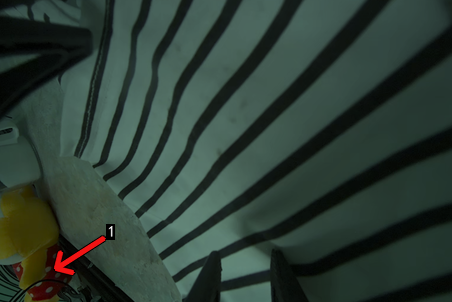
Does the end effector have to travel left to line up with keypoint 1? yes
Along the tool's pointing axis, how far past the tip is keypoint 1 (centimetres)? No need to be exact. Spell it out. seventeen centimetres
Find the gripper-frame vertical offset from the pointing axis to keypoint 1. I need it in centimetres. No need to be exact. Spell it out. down twenty-five centimetres
